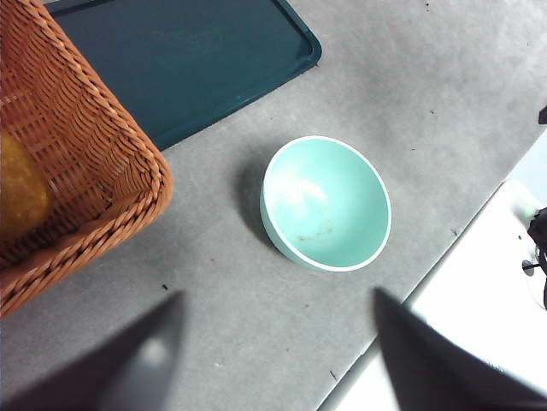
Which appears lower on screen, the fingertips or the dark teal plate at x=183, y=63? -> the fingertips
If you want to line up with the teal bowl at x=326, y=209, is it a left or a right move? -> right
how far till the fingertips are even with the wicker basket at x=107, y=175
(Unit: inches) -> ~7 in
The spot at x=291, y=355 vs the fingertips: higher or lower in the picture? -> lower
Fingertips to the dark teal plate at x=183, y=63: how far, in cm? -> ~32 cm
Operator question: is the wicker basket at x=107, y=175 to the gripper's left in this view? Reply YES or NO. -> YES
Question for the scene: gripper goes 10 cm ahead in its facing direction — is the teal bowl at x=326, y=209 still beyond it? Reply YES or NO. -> YES
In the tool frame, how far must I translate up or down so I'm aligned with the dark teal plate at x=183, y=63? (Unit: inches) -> up by 3 in
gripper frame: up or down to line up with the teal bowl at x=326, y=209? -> down
